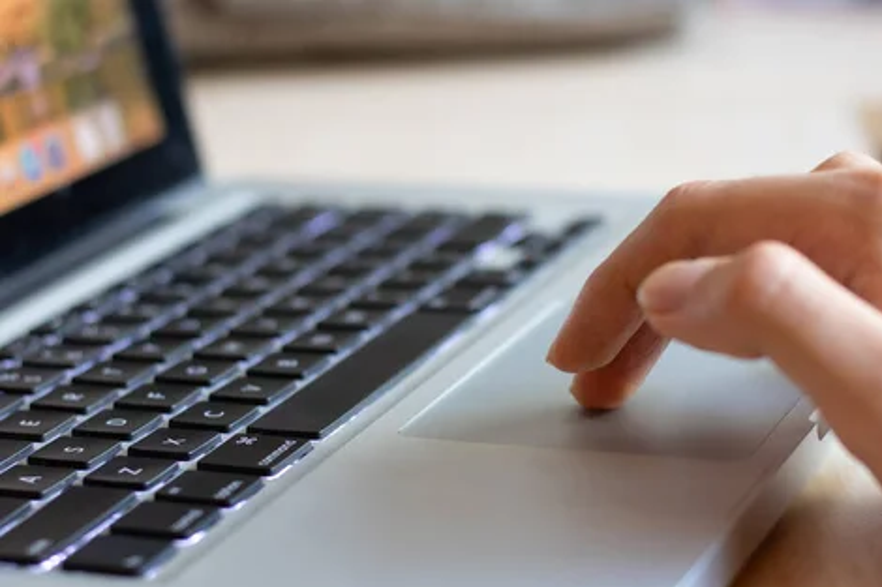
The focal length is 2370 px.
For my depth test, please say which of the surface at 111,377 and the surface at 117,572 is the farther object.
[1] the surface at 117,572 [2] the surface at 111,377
2
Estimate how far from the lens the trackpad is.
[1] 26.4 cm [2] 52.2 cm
2
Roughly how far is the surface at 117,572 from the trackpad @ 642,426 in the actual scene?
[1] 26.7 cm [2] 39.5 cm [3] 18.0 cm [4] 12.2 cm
4
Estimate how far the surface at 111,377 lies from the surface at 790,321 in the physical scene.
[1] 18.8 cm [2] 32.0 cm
1
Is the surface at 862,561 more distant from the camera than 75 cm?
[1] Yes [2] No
2
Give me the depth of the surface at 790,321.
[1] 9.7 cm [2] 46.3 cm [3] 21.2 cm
2
